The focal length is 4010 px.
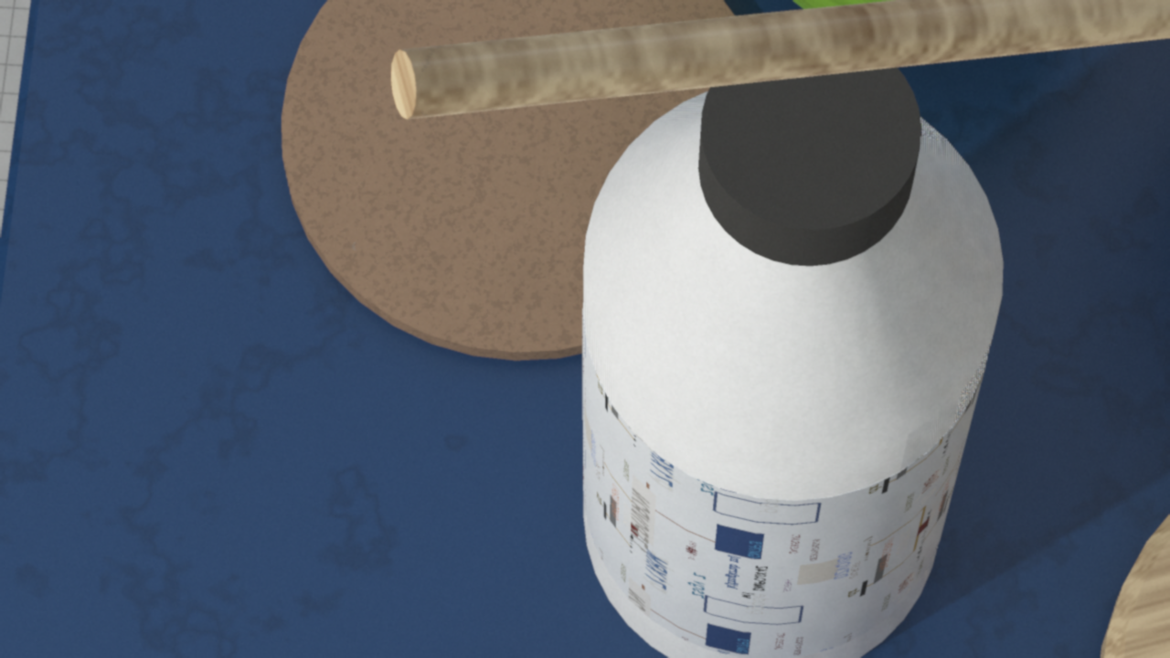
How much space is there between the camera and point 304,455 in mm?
698

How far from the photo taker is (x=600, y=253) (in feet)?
1.921

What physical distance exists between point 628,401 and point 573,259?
0.399 feet

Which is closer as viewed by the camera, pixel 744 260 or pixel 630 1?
pixel 744 260

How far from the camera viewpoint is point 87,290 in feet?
2.328

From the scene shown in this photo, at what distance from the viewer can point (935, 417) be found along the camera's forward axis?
1.909 ft

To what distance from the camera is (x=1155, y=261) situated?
28.02 inches

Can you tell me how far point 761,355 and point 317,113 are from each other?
17.4cm

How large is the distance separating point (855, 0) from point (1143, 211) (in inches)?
2.75

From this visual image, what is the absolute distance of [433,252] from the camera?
0.708 m

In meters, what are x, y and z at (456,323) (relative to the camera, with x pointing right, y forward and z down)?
(-0.023, 0.703, -0.001)

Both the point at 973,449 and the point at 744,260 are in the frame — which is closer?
the point at 744,260

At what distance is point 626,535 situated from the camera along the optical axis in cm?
64.4

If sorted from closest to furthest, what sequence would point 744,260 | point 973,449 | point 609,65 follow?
point 609,65 → point 744,260 → point 973,449

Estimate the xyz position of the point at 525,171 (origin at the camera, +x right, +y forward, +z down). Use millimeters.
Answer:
(-11, 714, -28)

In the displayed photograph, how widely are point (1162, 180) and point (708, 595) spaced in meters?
0.132

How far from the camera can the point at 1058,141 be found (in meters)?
0.720
